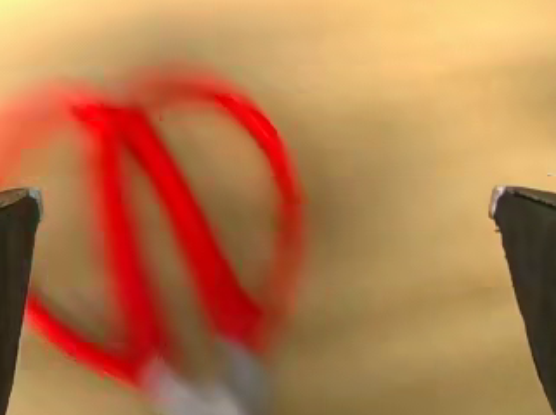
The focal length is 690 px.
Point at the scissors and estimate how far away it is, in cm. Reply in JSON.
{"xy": [220, 412], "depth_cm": 17.1}
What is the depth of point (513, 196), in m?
0.102
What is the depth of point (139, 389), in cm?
17.1
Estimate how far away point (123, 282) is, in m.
0.185
